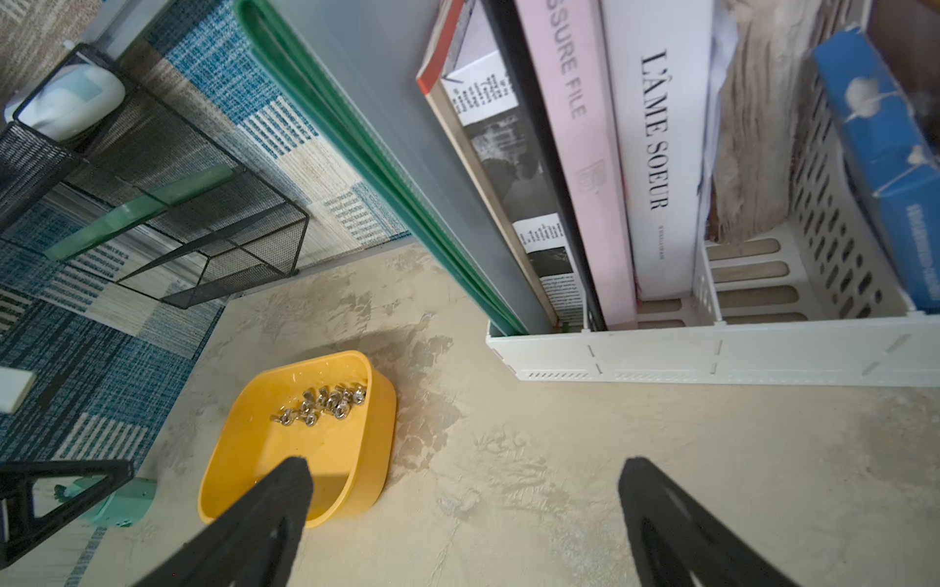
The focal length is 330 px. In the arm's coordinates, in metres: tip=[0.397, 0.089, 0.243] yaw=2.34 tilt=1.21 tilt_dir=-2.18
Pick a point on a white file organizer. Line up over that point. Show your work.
White file organizer: at (713, 356)
Spot straight below the gripper: (598, 547)
Error right in the image ≈ 0.111 m
Error up in the image ≈ 0.094 m
Image right, in the arm's axes = (cos(yaw), sin(yaw)) = (cos(2.34), sin(2.34)) = (-0.696, 0.718)
Image up, in the arm's axes = (-sin(yaw), cos(yaw)) = (-0.718, -0.696)
Move = error right × image right + error up × image up = 0.111 × (-0.696, 0.718) + 0.094 × (-0.718, -0.696) = (-0.145, 0.014) m
Target = tip + move = (0.397, 0.089) + (-0.145, 0.014) = (0.252, 0.103) m
Distance to move = √((-0.145)² + 0.014²) = 0.146 m
Lined up already (within 0.02 m)? 0.146 ≥ 0.02, so no
